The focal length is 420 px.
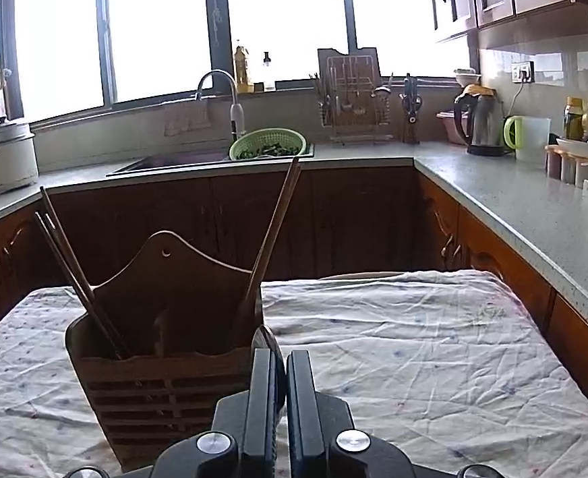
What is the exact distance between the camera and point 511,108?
5.190 feet

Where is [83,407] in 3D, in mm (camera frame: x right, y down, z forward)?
(-219, 176, 370)

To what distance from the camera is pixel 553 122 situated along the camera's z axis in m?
1.258

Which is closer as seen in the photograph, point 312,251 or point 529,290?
point 529,290

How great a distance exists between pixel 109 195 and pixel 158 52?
1.005 m

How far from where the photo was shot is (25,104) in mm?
2075

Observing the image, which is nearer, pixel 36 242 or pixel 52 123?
pixel 36 242

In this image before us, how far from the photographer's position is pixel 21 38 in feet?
6.348

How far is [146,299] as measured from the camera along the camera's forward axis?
1.049 feet

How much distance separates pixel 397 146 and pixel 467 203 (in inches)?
31.34

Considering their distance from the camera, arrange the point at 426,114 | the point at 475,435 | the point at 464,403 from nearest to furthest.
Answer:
the point at 475,435 → the point at 464,403 → the point at 426,114

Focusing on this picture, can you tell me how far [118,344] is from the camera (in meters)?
0.304

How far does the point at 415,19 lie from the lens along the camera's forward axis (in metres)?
1.869

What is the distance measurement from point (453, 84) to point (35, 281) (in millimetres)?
2049

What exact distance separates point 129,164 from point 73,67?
0.883 meters

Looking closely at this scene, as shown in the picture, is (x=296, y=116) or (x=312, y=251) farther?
(x=296, y=116)

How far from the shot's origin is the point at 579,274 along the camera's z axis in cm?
46.7

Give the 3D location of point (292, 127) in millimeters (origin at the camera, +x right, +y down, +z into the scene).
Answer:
(-5, -512, 1871)

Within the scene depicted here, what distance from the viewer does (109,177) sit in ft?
4.786

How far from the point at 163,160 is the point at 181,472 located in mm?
1886

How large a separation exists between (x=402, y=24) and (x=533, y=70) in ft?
2.581

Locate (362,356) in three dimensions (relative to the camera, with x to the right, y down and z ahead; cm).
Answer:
(7.6, 12.9, 44.2)

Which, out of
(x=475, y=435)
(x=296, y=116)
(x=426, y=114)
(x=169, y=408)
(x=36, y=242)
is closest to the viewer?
(x=169, y=408)
